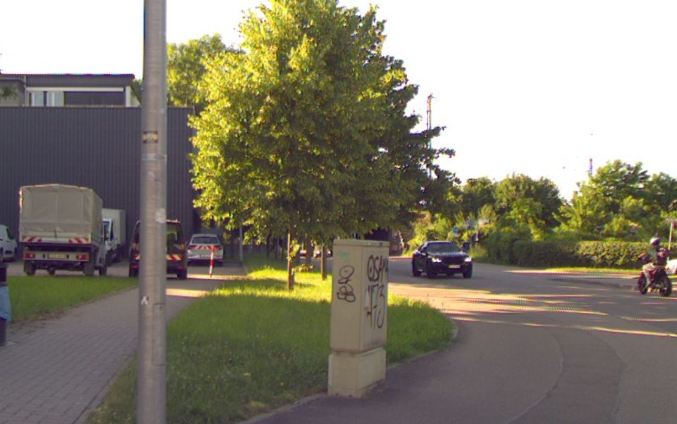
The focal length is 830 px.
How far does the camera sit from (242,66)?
20181mm

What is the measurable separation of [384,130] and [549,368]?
1386 centimetres

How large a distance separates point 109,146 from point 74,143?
189cm

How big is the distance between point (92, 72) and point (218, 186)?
185 feet

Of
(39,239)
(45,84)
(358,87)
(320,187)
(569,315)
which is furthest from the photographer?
(45,84)

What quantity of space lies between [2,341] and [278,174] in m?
10.4

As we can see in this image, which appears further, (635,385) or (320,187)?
(320,187)

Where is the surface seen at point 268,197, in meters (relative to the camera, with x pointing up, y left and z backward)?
(0.32, 1.58, -18.54)

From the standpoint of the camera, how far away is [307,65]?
18.1 metres

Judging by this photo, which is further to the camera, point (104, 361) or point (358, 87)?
point (358, 87)

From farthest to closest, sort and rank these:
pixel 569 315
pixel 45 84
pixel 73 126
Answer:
1. pixel 45 84
2. pixel 73 126
3. pixel 569 315

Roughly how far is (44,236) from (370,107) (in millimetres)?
10499

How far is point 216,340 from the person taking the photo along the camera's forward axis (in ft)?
32.8

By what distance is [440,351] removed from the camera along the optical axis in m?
10.7

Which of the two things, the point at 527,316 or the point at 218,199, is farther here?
the point at 218,199

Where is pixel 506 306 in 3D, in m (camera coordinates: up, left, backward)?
(-1.95, -3.49, -18.38)

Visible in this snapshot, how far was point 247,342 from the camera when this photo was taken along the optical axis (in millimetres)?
9892

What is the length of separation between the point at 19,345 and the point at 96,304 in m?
5.76

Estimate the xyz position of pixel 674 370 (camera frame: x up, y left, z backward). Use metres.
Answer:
(-1.72, -3.72, -9.96)

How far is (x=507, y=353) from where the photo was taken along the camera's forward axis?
1084cm

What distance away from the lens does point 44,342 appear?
9.35 metres

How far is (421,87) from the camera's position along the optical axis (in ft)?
77.0

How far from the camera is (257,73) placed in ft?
57.6
